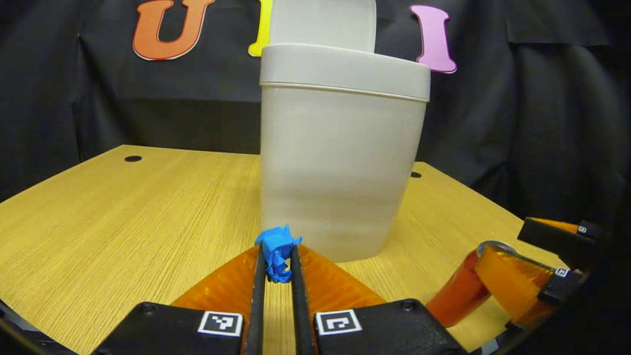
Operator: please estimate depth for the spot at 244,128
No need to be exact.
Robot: Roughly 70 centimeters
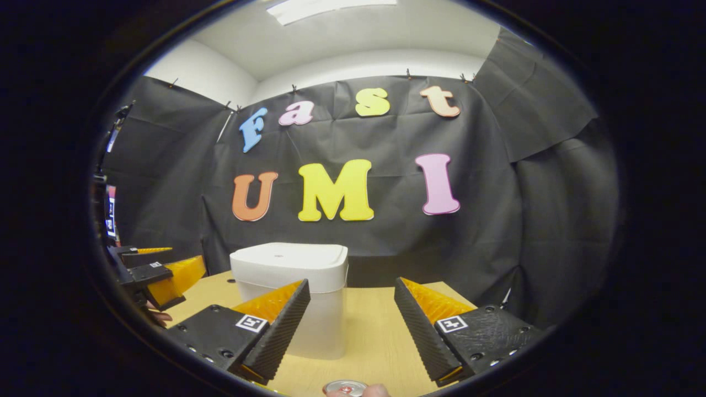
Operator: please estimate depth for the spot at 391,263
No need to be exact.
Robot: Roughly 72 centimeters
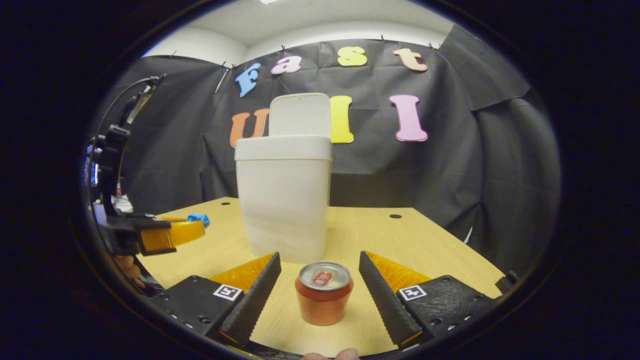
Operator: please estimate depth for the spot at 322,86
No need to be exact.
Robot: Roughly 77 centimeters
